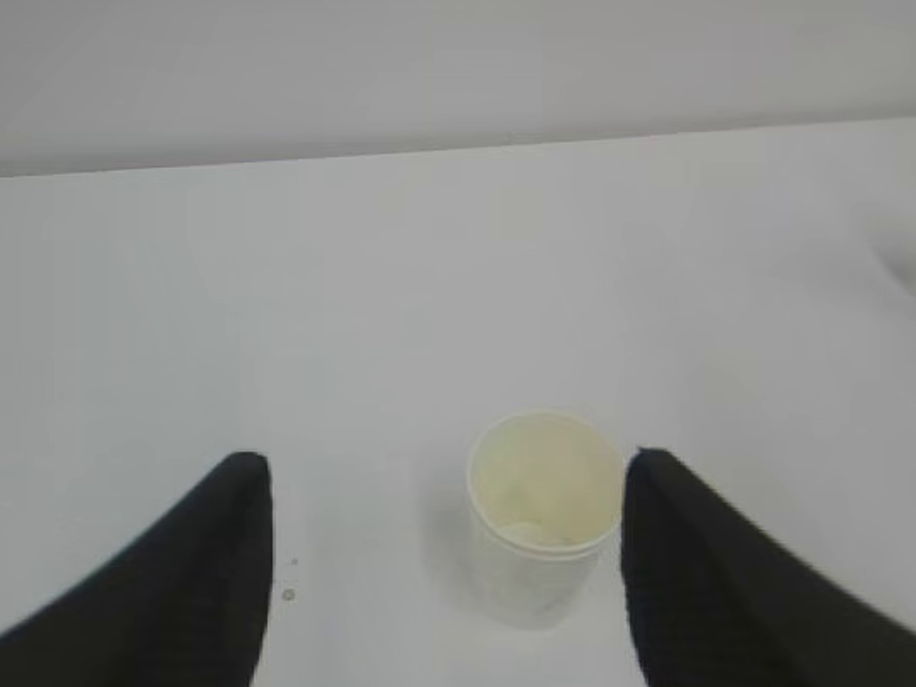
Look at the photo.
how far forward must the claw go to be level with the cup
0.254 metres
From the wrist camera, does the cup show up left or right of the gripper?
Right
